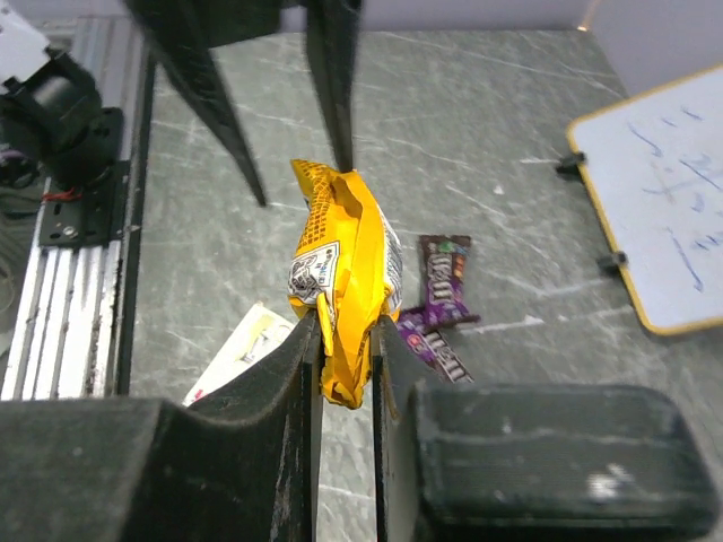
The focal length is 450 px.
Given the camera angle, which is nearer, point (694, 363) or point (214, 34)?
point (214, 34)

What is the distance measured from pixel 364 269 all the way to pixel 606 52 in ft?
2.62

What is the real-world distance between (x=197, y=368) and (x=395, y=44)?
0.56 m

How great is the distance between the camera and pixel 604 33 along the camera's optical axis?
0.74 metres

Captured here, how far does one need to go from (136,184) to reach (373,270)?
480 mm

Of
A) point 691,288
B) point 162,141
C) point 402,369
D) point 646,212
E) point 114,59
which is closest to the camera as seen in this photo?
point 402,369

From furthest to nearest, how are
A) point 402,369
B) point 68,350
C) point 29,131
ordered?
point 68,350 → point 29,131 → point 402,369

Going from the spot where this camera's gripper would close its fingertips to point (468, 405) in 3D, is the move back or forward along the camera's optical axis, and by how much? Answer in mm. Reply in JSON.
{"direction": "back", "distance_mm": 115}

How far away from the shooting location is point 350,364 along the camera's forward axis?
13.4cm

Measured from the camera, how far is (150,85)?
1.975 ft

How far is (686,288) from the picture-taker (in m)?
0.47

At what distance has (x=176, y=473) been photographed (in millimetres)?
33

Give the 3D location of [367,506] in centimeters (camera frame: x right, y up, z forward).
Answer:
(-0.2, -21.1, 39.1)

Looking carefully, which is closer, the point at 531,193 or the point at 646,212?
the point at 646,212

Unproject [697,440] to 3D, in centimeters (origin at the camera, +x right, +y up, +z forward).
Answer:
(33.3, -17.6, 44.7)

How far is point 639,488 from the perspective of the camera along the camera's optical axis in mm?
30

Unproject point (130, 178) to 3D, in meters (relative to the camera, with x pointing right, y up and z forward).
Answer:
(-0.284, 0.105, 0.523)

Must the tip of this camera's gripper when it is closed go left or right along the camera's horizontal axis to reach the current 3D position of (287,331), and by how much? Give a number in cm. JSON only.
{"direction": "left", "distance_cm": 7.5}

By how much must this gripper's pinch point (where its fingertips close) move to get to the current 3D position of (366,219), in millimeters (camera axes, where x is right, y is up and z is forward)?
(2, 34, 6)

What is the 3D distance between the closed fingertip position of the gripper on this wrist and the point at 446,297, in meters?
0.32

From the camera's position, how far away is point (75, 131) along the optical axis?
42.9 centimetres

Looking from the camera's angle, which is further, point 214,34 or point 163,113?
point 163,113

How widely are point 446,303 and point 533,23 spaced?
599mm

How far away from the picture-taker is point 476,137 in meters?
0.61

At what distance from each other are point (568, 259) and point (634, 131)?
0.19 meters

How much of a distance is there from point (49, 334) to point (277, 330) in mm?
229

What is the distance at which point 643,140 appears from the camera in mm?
544
